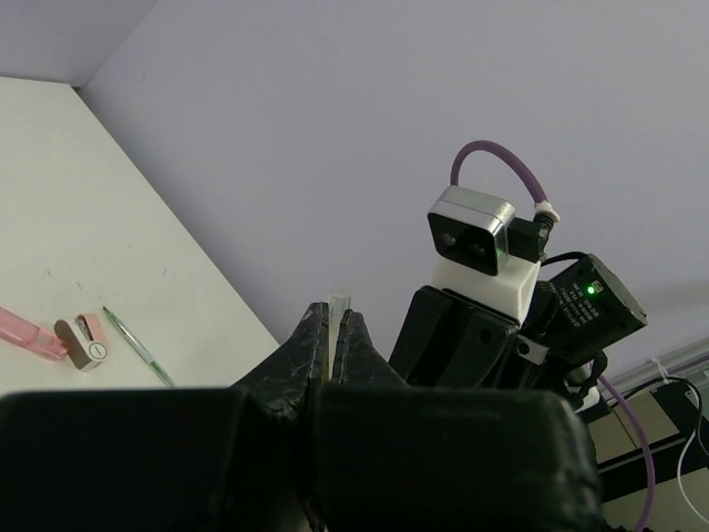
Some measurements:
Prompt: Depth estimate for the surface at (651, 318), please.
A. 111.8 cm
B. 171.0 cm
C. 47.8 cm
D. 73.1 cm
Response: D.

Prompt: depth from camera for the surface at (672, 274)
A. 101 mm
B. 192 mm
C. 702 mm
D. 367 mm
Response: C.

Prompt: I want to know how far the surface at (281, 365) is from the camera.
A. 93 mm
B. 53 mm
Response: A.

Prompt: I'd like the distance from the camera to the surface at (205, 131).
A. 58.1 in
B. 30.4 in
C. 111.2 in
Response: B.

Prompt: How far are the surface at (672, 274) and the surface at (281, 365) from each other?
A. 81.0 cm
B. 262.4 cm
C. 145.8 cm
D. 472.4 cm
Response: A.

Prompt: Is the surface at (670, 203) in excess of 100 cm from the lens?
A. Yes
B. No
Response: B.

